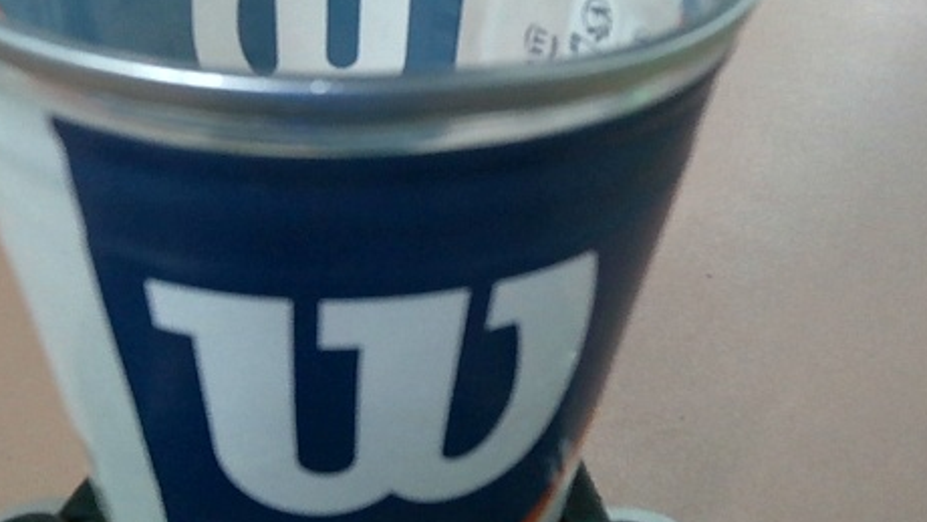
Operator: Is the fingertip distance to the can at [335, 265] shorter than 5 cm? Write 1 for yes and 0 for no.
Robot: 0
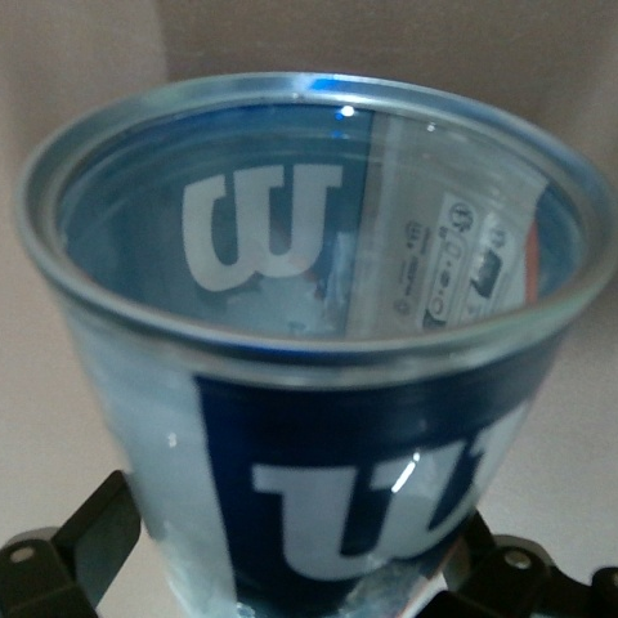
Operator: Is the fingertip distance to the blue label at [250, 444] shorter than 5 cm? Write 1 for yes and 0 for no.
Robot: 0
